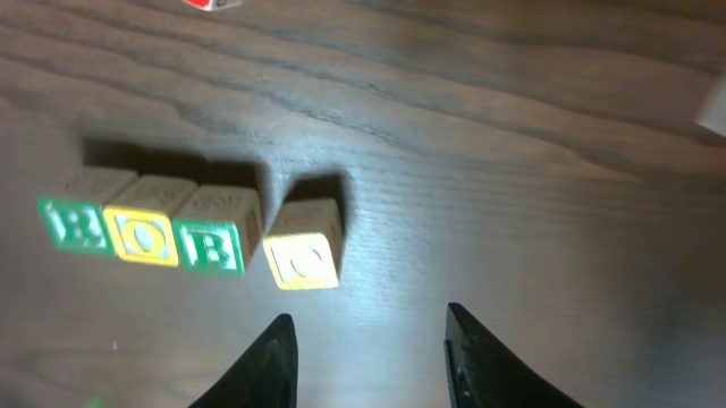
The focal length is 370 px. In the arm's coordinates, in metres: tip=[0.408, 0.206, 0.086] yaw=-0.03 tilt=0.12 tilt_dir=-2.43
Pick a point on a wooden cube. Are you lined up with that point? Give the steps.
Wooden cube: at (137, 213)
Spot straight below the gripper: (377, 181)
Offset right in the image ≈ -0.103 m
Offset up in the image ≈ -0.005 m
Image right, in the arm's axes = (cos(yaw), sin(yaw)) = (cos(-0.03), sin(-0.03)) = (1.000, -0.030)
Image up, in the arm's axes = (-sin(yaw), cos(yaw)) = (0.030, 1.000)
Move = offset right * image right + offset up * image up = -0.103 * (1.000, -0.030) + (-0.005) * (0.030, 1.000) = (-0.103, -0.002) m
New position = tip + move = (0.408, 0.206) + (-0.103, -0.002) = (0.305, 0.204) m
Distance to move = sqrt((-0.103)^2 + (-0.002)^2) = 0.103 m
Lined up (within 0.02 m)? 0.103 >= 0.02, so no
